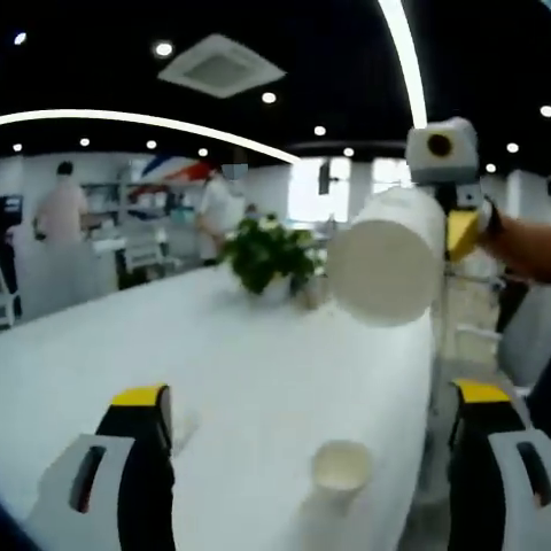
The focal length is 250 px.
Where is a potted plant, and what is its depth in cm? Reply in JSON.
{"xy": [269, 251], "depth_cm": 76.8}
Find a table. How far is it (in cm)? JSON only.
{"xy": [141, 344], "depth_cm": 54.0}
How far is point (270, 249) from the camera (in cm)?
77.8
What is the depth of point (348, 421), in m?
0.378
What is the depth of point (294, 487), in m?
0.248
